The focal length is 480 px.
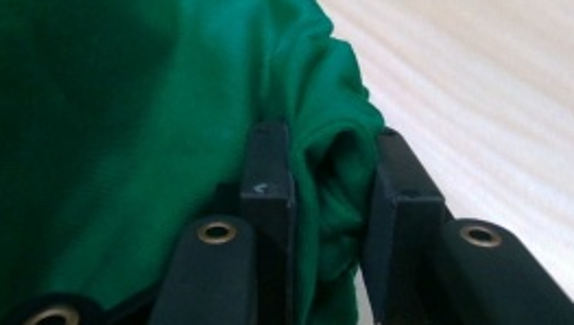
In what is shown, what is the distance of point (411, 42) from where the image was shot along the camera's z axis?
0.892ft

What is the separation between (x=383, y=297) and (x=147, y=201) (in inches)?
2.28

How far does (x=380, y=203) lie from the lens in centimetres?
7.8

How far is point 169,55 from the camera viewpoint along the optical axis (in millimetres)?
127

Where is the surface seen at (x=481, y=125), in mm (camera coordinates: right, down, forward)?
(100, -19, 246)

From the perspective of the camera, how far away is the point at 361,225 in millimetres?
86

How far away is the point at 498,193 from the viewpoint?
22.9 centimetres

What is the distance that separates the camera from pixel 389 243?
74mm

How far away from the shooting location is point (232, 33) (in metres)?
0.124

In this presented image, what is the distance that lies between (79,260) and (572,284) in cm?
19.9

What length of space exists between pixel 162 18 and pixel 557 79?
0.737 feet

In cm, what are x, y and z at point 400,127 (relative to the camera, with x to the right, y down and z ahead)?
(5.8, -1.8, 24.6)

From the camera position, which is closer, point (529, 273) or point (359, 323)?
point (529, 273)

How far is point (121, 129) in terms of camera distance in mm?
118

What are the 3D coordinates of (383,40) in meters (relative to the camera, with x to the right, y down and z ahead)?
(0.056, -0.071, 0.273)

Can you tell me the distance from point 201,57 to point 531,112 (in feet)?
0.644

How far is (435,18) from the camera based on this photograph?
28.1 cm

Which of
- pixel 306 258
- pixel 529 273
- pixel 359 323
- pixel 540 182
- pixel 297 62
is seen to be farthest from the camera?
pixel 540 182

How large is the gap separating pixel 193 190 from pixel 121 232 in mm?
20

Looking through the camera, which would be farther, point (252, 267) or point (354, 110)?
point (354, 110)

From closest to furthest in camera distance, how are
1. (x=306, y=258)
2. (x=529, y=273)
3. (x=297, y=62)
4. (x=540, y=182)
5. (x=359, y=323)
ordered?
(x=529, y=273) → (x=306, y=258) → (x=297, y=62) → (x=359, y=323) → (x=540, y=182)

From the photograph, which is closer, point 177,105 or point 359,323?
point 177,105
